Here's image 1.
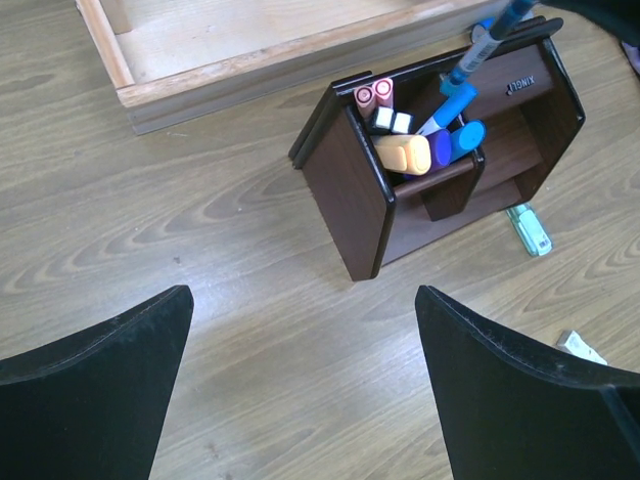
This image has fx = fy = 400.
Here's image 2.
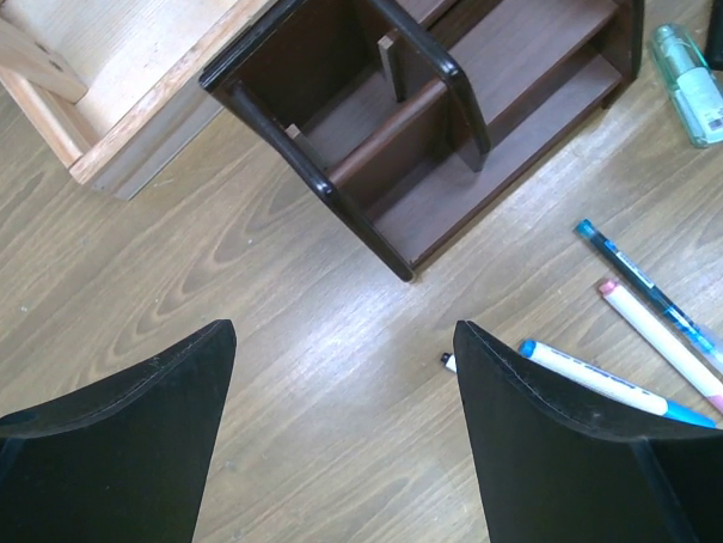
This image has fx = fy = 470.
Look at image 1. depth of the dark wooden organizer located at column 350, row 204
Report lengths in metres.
0.312 m
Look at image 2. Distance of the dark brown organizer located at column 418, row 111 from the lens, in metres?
0.211 m
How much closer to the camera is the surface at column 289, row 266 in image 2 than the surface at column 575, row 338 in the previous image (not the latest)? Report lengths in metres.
0.059 m
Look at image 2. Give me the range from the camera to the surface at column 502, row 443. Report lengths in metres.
0.101 m
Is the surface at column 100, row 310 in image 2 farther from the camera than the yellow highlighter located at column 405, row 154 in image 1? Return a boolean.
true
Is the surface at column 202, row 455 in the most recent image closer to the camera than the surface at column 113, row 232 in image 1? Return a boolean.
true
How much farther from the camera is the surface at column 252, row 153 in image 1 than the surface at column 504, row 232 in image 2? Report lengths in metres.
0.057 m
